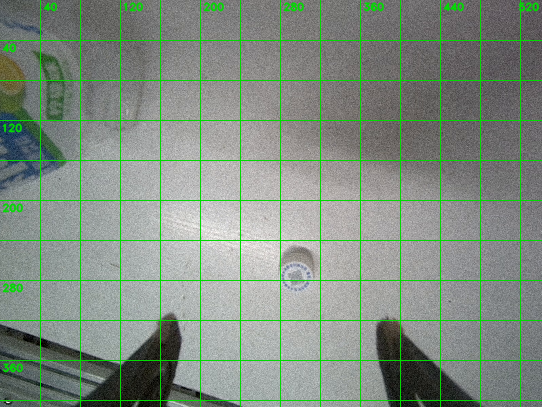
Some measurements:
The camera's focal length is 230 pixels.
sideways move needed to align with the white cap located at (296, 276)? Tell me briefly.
Roughly 17 mm right for the white cap located at (296, 276).

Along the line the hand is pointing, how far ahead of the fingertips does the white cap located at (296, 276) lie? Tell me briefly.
About 80 mm along the axis.

